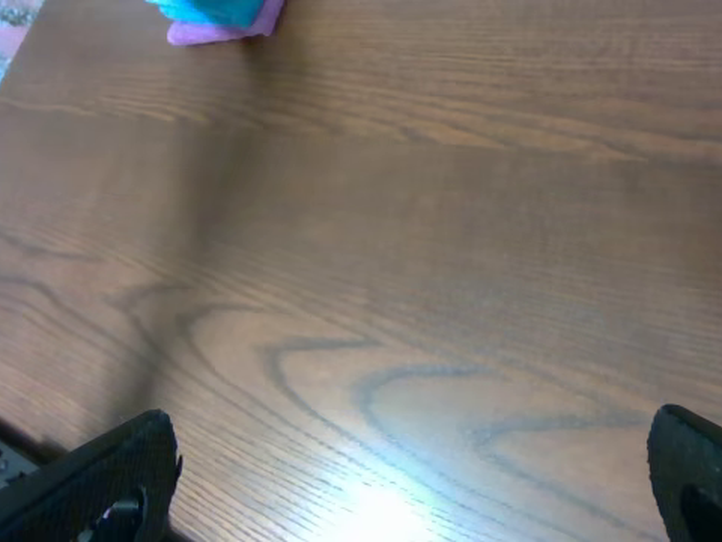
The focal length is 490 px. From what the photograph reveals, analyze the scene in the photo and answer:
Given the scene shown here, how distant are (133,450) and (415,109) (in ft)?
1.332

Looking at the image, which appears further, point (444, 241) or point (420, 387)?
point (444, 241)

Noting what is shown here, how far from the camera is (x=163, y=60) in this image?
645 millimetres

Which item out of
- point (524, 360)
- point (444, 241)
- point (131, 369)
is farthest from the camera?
point (131, 369)

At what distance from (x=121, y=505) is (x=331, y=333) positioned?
0.322 metres

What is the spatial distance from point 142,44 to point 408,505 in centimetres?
66.5

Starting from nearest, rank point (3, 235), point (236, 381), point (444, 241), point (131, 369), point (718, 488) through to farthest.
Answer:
point (718, 488) → point (444, 241) → point (236, 381) → point (131, 369) → point (3, 235)

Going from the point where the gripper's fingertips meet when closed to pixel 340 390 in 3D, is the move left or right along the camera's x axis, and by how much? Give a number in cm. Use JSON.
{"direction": "left", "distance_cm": 2.3}

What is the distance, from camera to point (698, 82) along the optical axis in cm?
33.3

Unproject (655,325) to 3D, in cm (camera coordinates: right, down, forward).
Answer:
(19.2, 3.6, 30.2)

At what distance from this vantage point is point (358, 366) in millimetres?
391

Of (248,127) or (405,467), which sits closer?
(405,467)

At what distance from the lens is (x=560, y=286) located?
336 millimetres

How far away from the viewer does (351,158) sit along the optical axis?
45.7cm

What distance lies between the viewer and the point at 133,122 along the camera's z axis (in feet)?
2.072

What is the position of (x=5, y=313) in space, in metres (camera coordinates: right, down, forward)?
(-0.432, 0.052, 0.631)

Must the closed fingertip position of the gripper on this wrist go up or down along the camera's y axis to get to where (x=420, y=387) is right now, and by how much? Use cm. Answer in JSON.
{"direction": "down", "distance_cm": 5.3}

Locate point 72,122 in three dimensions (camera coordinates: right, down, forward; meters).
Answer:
(-0.391, -0.202, 0.696)

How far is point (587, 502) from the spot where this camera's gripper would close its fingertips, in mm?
260

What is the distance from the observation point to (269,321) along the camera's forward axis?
0.444 metres

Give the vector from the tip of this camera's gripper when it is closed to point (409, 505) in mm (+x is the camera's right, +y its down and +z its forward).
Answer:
(27, 130, 246)

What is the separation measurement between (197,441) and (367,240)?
23.2cm

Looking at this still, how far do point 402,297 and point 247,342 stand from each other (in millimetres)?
152

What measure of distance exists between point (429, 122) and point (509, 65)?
0.083 meters

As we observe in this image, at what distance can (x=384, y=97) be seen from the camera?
1.517ft

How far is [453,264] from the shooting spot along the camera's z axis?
1.246 feet

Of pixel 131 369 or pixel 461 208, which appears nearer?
pixel 461 208
